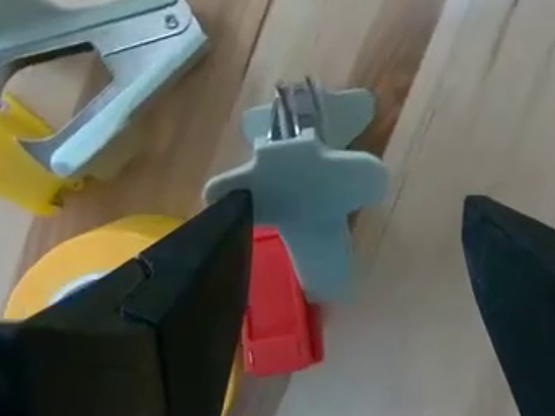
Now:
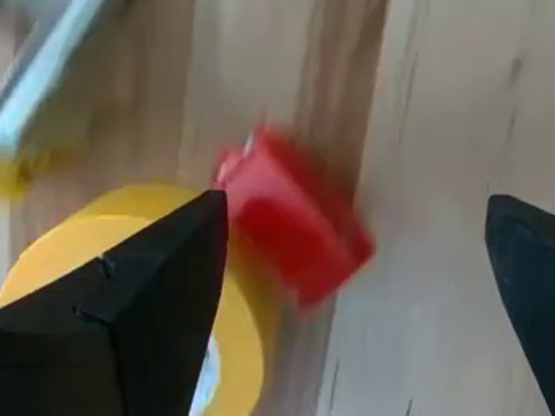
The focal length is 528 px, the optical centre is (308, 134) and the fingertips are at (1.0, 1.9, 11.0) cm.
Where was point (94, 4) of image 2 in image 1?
[168, 71]
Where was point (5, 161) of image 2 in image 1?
[59, 178]
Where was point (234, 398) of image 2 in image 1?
out of view
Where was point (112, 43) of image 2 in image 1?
[165, 102]
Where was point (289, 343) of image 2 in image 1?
[243, 402]
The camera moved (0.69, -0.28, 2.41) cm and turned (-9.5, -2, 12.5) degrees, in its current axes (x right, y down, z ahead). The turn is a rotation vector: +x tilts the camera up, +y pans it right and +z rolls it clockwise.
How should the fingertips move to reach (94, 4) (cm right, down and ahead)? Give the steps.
Match in image 1: (168, 71)
Lens distortion: small
Corrected for the turn = (168, 71) rotated by (9.5, 2, -12.5) degrees = (164, 12)
Disparity in x = 164 − 94 = 70 px
Pixels from centre = 164 − 308 = -144 px
Depth = (focal length × move right − pixels from centre × move ahead) ÷ disparity = (528 × 0.69 − (-144) × 2.41) ÷ 70 = (364.32 − (-347.04)) ÷ 70 = 711.36 ÷ 70 = 10.2 cm
Right of the camera = (x − centre x) × depth ÷ focal length = (94 − 308) × 10.2 ÷ 528 = -4.1 cm
Down from the camera = (y − centre y) × depth ÷ focal length = (4 − 134) × 10.2 ÷ 528 = -2.5 cm
From the fingertips = (right, down, depth) − fingertips = (-4.1, -2.5, 10.2) − (1.0, 1.9, 11.0) = (-5.1, -4.4, -0.8) cm
Between the fingers? no
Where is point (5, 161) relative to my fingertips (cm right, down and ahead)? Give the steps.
Match in image 1: (59, 178)
Lens distortion: small
Corrected for the turn = (59, 178) rotated by (9.5, 2, -12.5) degrees = (89, 141)
Disparity in x = 89 − 5 = 84 px
Pixels from centre = 89 − 308 = -219 px
Depth = (focal length × move right − pixels from centre × move ahead) ÷ disparity = (528 × 0.69 − (-219) × 2.41) ÷ 84 = (364.32 − (-527.79)) ÷ 84 = 892.11 ÷ 84 = 10.6 cm
Right of the camera = (x − centre x) × depth ÷ focal length = (5 − 308) × 10.6 ÷ 528 = -6.1 cm
Down from the camera = (y − centre y) × depth ÷ focal length = (161 − 134) × 10.6 ÷ 528 = 0.5 cm
From the fingertips = (right, down, depth) − fingertips = (-6.1, 0.5, 10.6) − (1.0, 1.9, 11.0) = (-7.1, -1.4, -0.4) cm
Between the fingers? no
